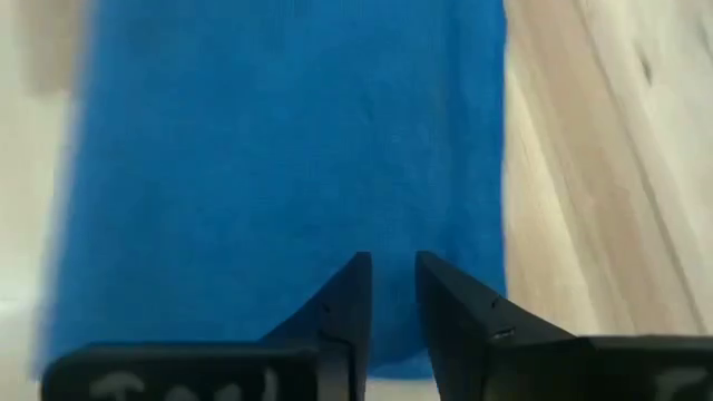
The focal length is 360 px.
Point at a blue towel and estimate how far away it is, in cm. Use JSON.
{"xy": [291, 121], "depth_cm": 12.2}
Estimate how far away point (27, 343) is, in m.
0.117
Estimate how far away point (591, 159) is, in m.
0.129
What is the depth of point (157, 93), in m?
0.121
